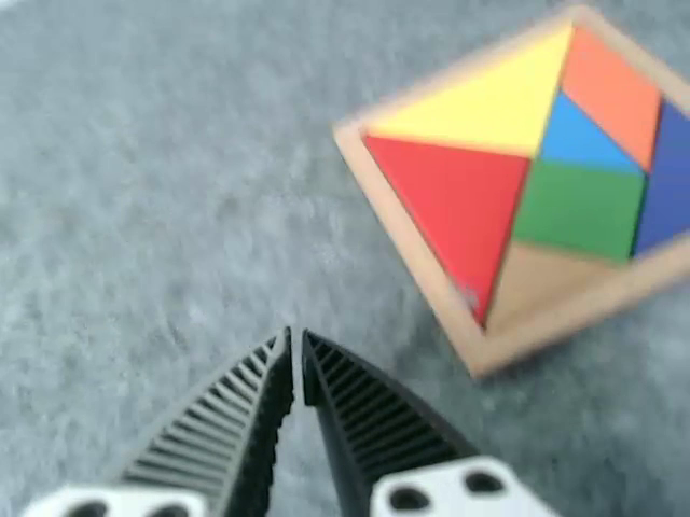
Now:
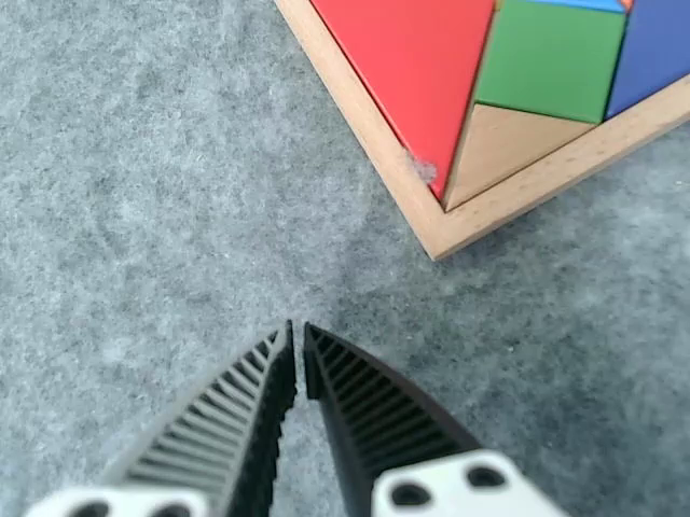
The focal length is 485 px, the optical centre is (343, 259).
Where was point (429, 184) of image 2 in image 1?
[471, 309]
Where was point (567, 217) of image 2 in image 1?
[603, 346]
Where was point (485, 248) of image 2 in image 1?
[525, 371]
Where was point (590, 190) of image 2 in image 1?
[623, 323]
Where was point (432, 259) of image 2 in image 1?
[474, 377]
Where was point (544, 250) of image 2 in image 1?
[581, 375]
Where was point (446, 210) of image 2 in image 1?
[487, 332]
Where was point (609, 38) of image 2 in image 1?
[629, 192]
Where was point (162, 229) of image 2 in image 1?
[225, 331]
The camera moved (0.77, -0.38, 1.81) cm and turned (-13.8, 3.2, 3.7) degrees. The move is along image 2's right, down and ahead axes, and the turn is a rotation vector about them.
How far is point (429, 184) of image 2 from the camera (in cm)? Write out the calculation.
Match in image 1: (471, 309)
Lens distortion: small
With the camera's turn undone = (471, 309) rotated by (13.8, -3.2, -3.7) degrees = (442, 184)
Parallax in x = 442 − 429 = 13 px
Pixels from centre = 442 − 343 = 99 px
Depth = (focal length × move right − pixels from centre × move ahead) / parallax = (485 × 0.77 − 99 × 1.81) / 13 = (373.45 − 179.19) / 13 = 194.26 / 13 = 14.9 cm
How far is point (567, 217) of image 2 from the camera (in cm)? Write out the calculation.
Match in image 1: (603, 346)
Lens distortion: small
With the camera's turn undone = (603, 346) rotated by (13.8, -3.2, -3.7) degrees = (568, 212)
Parallax in y = 212 − 217 = -5 px, too small to triangulate
Estimated depth ≈ 14.3 cm
